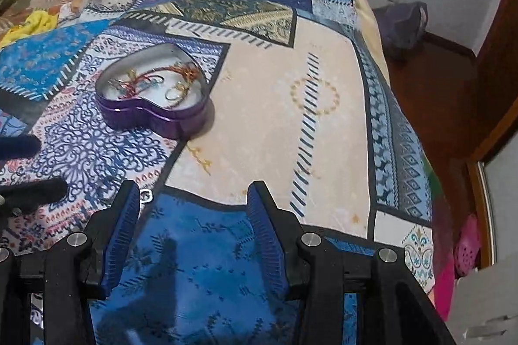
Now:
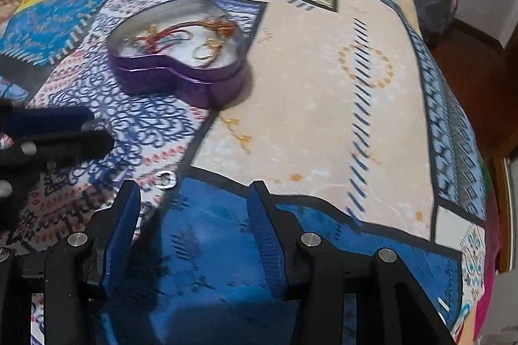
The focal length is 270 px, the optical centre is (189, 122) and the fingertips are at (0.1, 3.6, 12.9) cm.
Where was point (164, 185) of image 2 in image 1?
[144, 200]
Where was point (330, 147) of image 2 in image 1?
[277, 167]
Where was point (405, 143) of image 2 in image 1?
[345, 160]
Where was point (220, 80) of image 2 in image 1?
[187, 117]
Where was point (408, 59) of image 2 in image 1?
[355, 87]
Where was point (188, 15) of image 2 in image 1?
[161, 60]
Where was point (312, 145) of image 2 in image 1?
[262, 166]
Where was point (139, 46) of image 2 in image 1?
[121, 89]
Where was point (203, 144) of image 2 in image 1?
[173, 168]
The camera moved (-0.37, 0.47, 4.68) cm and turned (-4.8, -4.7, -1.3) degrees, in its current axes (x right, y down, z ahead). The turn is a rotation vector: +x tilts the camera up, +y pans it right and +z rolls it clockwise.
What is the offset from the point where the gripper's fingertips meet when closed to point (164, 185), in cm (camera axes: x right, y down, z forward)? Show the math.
In image 1: (144, 200)
Lens distortion: too large to triangulate
Depth ≈ 14.3 cm
Right of the camera = (x - centre x) · depth / focal length = (164 - 189) · 14.3 / 270 = -1.3 cm
Down from the camera = (y - centre y) · depth / focal length = (185 - 122) · 14.3 / 270 = 3.3 cm
Offset = (right, down, depth) - fingertips = (-1.3, 3.3, 14.3) - (0.1, 3.6, 12.9) = (-1.4, -0.3, 1.4) cm
Would closing now pinch that exact spot? maybe
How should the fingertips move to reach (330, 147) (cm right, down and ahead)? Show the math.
In image 1: (277, 167)
Lens distortion: too large to triangulate
Depth ≈ 15.3 cm
Right of the camera ≈ 8.8 cm
Down from the camera ≈ 1.6 cm
Offset = (right, down, depth) - fingertips = (8.8, 1.6, 15.3) - (0.1, 3.6, 12.9) = (8.7, -2.0, 2.4) cm
Would closing now pinch that exact spot? no
